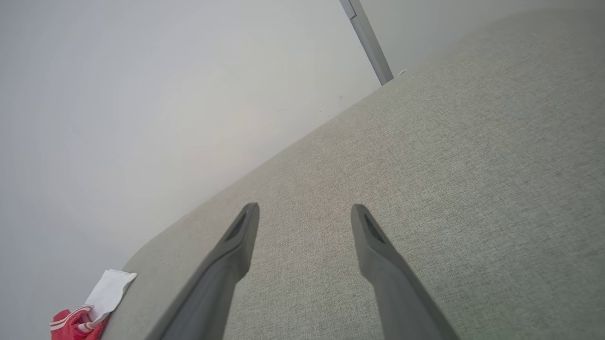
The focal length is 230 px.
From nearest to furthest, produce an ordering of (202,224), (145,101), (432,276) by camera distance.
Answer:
(432,276)
(202,224)
(145,101)

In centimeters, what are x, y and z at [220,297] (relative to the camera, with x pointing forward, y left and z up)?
(6.9, 2.4, -3.8)

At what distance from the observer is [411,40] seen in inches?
21.85

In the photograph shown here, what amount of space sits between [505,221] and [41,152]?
40.60 inches

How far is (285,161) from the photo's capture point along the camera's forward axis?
402mm

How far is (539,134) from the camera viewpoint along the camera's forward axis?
0.584 feet

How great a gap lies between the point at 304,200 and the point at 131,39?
1.872 feet

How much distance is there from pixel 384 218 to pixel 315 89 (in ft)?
1.531

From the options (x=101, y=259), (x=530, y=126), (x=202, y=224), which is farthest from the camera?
(x=101, y=259)

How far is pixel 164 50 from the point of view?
54.0 centimetres

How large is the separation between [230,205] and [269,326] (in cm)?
24.2

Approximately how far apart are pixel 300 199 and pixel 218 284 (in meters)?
0.226

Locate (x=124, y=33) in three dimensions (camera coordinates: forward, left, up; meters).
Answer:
(0.520, 0.405, 0.310)

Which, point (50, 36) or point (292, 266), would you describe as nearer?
point (292, 266)

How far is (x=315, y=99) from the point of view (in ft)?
2.016

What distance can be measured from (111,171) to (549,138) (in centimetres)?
92.9

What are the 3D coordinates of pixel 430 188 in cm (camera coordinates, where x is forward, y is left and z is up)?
(20.2, -11.2, -1.7)

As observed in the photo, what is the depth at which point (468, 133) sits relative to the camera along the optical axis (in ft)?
0.714

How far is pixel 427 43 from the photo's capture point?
559mm

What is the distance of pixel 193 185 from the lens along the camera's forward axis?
74.0cm

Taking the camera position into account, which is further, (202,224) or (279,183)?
(202,224)

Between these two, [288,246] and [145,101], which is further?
[145,101]

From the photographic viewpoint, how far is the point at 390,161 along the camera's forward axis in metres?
0.250
